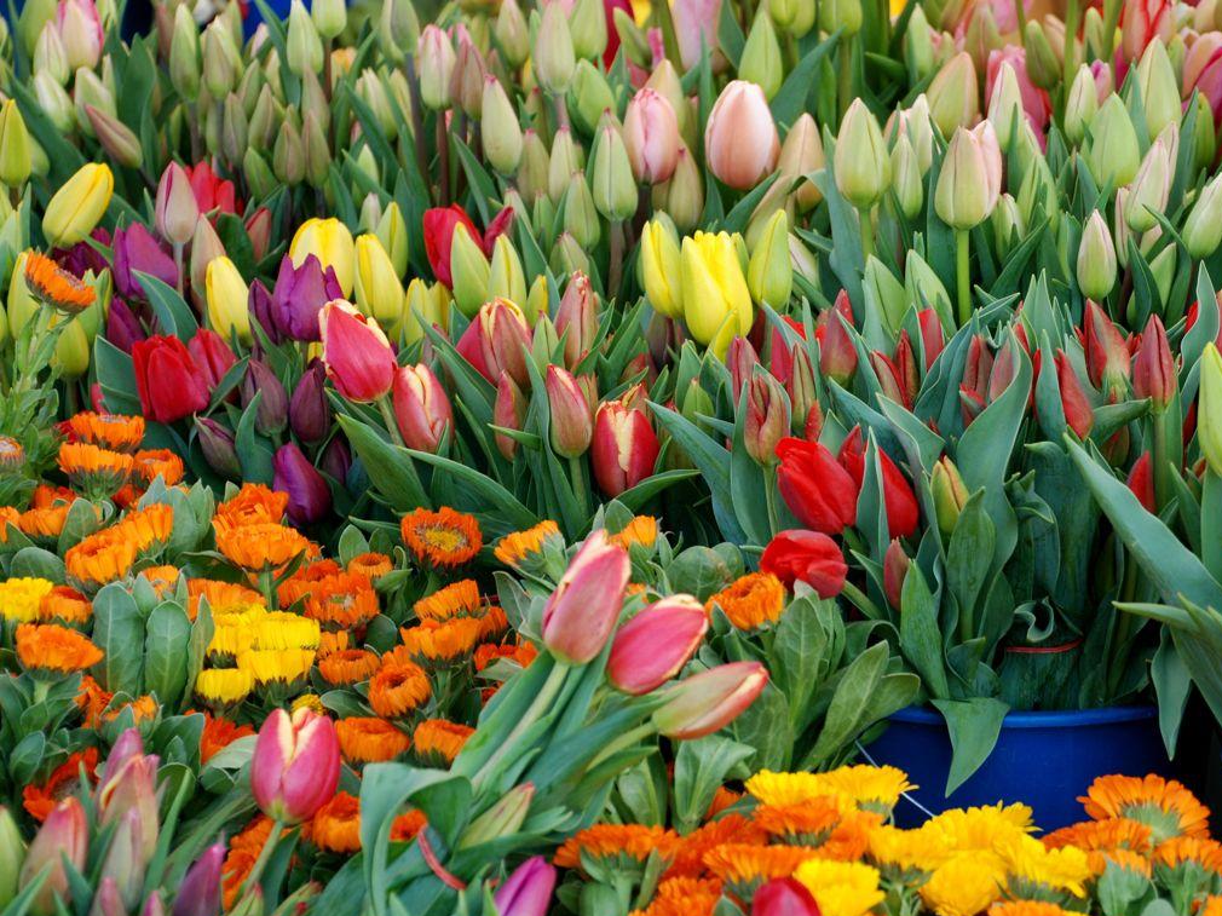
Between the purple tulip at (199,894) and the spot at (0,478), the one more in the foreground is the purple tulip at (199,894).
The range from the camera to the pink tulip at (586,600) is 3.6 ft.
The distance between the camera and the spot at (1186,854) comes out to 3.9 ft.
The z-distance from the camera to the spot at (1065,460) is 4.7 ft.
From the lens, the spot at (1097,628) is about 4.7 ft away.
